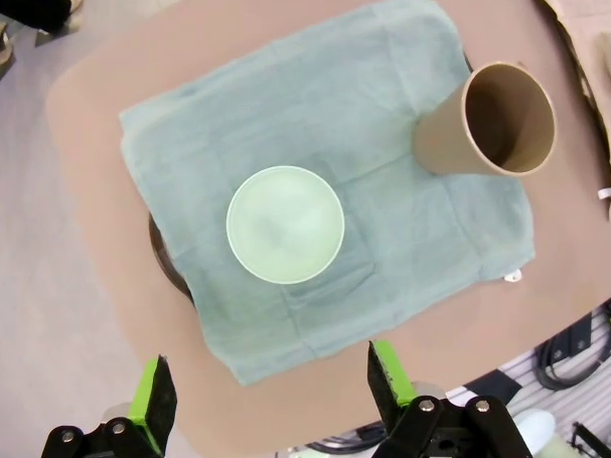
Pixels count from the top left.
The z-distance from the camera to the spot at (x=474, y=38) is 0.378 meters.
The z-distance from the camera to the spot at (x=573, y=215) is 0.395 meters.
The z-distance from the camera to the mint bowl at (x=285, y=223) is 0.394 meters.
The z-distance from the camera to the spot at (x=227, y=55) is 0.389 meters.
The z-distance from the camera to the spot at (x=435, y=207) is 0.393 meters.
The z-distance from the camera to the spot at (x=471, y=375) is 0.419 meters.
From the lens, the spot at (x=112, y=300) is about 0.421 meters away.
